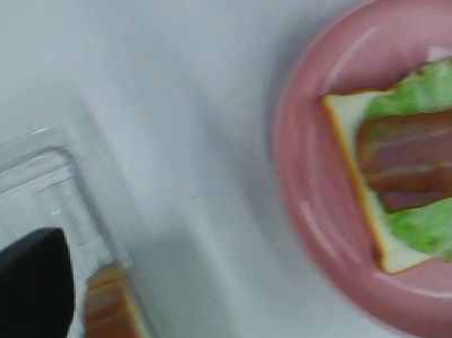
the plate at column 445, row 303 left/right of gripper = Right.
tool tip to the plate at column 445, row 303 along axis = 16.8 cm.
